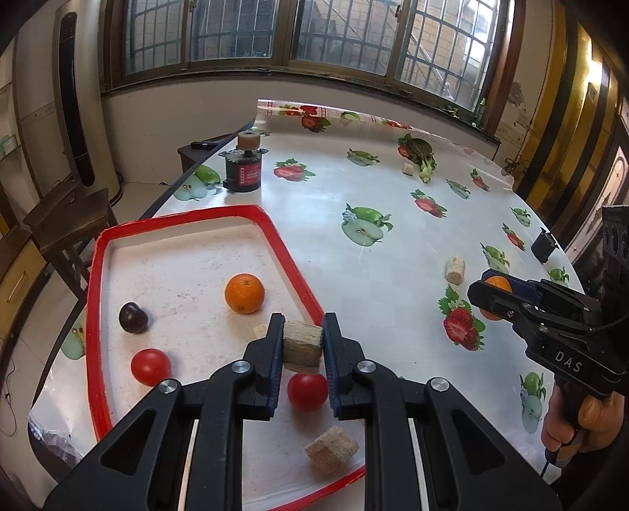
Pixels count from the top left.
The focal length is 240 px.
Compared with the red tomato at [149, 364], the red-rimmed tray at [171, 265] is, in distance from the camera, farther.
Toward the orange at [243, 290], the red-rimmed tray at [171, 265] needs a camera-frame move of 92 millimeters to the right, 20 millimeters down and 34 millimeters back.
